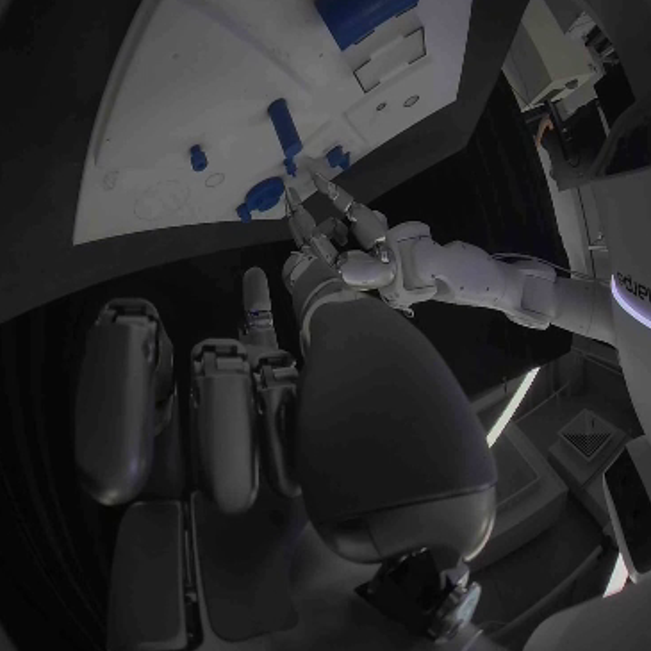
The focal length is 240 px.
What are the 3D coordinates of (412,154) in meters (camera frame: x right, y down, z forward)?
(0.218, -0.334, 0.506)

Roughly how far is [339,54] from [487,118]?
1.414 m

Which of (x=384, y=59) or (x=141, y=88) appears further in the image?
(x=384, y=59)

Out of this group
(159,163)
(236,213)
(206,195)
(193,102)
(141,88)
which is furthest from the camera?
(236,213)

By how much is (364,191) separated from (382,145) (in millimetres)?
257

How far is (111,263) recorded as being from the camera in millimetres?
237

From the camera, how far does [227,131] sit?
16.1cm

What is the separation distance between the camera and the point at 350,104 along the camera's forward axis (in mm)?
227

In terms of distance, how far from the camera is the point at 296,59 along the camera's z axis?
0.462ft

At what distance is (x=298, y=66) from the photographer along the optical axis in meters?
0.148

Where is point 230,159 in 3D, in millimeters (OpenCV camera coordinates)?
(-92, -131, 201)

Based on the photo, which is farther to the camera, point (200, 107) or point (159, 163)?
point (159, 163)

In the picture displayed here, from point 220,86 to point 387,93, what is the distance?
0.648 feet

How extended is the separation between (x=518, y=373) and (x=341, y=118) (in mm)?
1837

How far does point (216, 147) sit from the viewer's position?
17.2 centimetres

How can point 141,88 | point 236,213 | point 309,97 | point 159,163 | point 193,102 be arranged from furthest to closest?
point 236,213 → point 309,97 → point 159,163 → point 193,102 → point 141,88

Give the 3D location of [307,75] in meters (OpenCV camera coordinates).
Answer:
(-0.013, -0.173, 0.162)

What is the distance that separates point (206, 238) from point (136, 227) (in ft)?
0.525

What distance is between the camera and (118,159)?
0.110m

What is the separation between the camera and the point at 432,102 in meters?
0.279

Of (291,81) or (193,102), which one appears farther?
(291,81)

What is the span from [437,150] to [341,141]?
430mm

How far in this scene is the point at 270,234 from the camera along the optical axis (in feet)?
1.862
